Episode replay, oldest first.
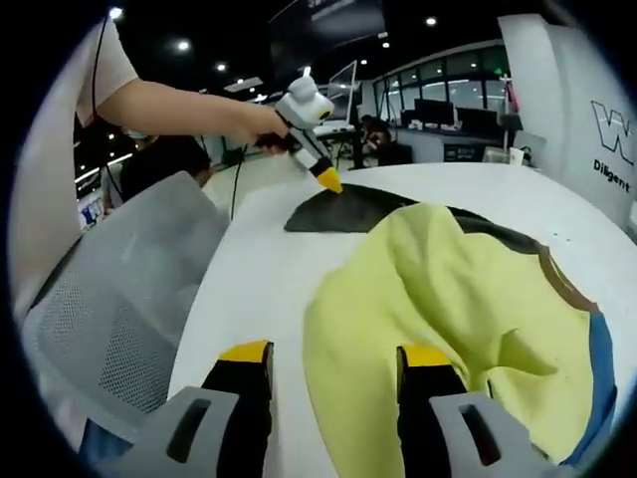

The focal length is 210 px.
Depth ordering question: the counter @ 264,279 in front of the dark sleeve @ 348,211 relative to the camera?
Yes

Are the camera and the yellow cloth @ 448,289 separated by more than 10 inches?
No

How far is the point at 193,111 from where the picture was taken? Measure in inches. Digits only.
9.1

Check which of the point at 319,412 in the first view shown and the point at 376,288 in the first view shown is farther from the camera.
point at 376,288 in the first view shown

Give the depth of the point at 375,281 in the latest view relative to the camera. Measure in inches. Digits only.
7.6

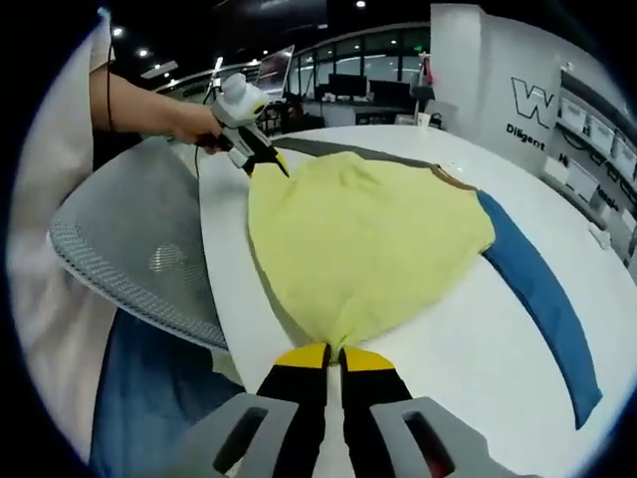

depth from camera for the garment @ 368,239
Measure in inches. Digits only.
8.5

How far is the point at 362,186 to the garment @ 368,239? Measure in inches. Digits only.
5.3

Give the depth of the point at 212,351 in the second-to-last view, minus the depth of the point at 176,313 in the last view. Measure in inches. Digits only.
1.5

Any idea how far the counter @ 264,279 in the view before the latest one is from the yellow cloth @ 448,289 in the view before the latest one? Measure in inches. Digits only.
7.8

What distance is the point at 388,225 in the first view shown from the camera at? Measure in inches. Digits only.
9.1

